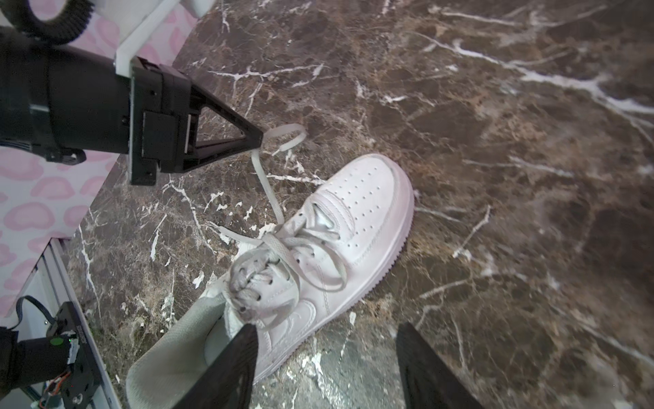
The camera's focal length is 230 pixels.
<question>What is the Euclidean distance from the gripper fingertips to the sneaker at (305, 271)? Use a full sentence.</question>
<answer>Measured at the fingertips, my distance to the sneaker at (305, 271) is 102 mm.</answer>
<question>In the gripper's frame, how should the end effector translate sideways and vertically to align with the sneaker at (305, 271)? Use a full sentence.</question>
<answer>The gripper should go 15 mm to the left and 48 mm down.</answer>
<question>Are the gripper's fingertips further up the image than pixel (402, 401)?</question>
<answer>Yes.</answer>
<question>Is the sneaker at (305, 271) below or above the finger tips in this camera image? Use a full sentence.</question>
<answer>The sneaker at (305, 271) appears above the finger tips in the camera image.</answer>
